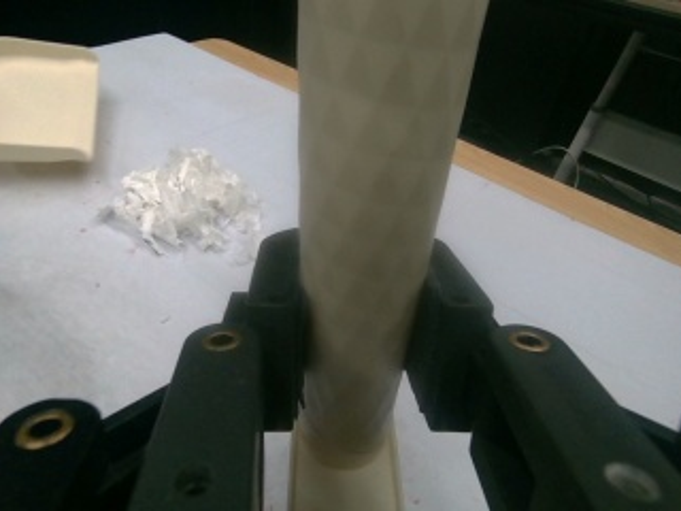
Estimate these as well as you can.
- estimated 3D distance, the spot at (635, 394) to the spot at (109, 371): 12 inches
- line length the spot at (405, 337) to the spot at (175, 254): 10 inches
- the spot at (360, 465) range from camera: 5 inches
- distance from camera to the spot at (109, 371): 9 inches
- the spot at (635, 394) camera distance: 11 inches
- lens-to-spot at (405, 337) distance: 4 inches
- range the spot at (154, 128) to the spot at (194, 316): 10 inches
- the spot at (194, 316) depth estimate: 11 inches
